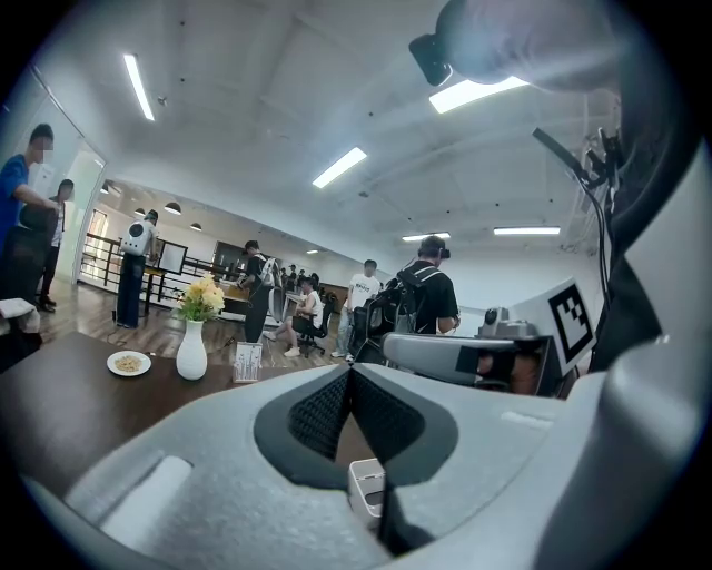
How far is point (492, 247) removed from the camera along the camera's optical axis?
11.218ft

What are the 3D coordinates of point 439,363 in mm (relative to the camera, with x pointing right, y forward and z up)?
(64, 108, -59)

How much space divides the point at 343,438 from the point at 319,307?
2417 millimetres

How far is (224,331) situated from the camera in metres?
2.364

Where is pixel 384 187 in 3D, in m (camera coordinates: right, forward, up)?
(0.667, 3.155, 1.973)

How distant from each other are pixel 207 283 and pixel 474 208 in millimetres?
4205

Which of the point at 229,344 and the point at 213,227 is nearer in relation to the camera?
the point at 229,344

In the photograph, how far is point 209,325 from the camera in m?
2.323

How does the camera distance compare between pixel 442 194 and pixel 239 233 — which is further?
pixel 239 233

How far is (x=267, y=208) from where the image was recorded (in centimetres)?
304.1

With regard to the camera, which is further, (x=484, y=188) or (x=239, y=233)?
(x=239, y=233)

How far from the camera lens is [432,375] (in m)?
0.108

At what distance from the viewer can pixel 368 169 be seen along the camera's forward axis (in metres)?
2.746

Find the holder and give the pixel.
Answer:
(367, 485)

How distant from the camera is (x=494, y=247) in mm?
3360

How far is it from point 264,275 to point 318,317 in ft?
3.745

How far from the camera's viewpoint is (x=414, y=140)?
1933 millimetres

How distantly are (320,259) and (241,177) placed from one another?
3307 millimetres
